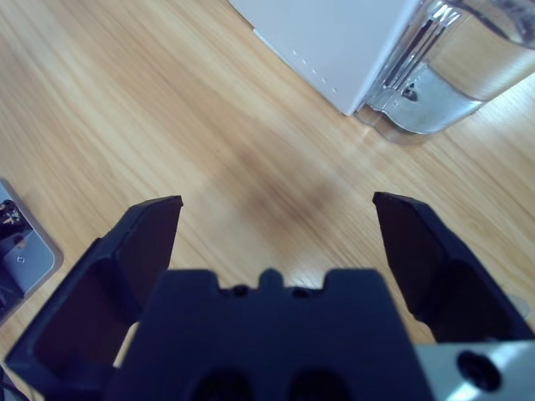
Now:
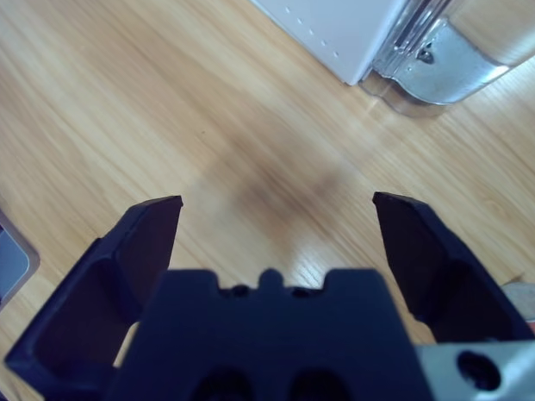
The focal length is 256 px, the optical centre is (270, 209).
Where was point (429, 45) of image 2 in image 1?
[412, 84]
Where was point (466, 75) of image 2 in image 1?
[442, 110]
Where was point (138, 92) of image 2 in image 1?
[162, 115]
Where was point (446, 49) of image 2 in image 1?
[427, 89]
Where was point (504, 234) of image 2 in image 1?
[483, 249]
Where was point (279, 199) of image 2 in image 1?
[282, 211]
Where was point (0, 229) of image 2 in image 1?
[30, 229]
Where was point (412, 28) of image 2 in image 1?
[398, 70]
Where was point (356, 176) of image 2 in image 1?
[350, 193]
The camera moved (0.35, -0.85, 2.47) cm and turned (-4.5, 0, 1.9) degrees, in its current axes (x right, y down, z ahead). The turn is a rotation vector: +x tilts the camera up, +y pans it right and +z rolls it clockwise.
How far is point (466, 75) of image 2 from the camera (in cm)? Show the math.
Match in image 1: (442, 110)
Lens distortion: small
With the camera's turn undone = (442, 110) rotated by (4.5, 0, -1.9) degrees = (444, 80)
Shift in x = 444 - 466 = -22 px
Pixels from centre = 444 - 270 = 174 px
Depth = (focal length * move right - pixels from centre * move ahead) / shift = (256 * 0.35 - 174 * 2.47) / (-22) = (89.6 - 429.78) / (-22) = -340.18 / (-22) = 15.5 cm
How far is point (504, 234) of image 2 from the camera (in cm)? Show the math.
Match in image 1: (483, 249)
Lens distortion: small
With the camera's turn undone = (483, 249) rotated by (4.5, 0, -1.9) degrees = (482, 222)
Shift in x = 482 - 504 = -22 px
Pixels from centre = 482 - 270 = 212 px
Depth = (focal length * move right - pixels from centre * move ahead) / shift = (256 * 0.35 - 212 * 2.47) / (-22) = (89.6 - 523.64) / (-22) = -434.04 / (-22) = 19.7 cm
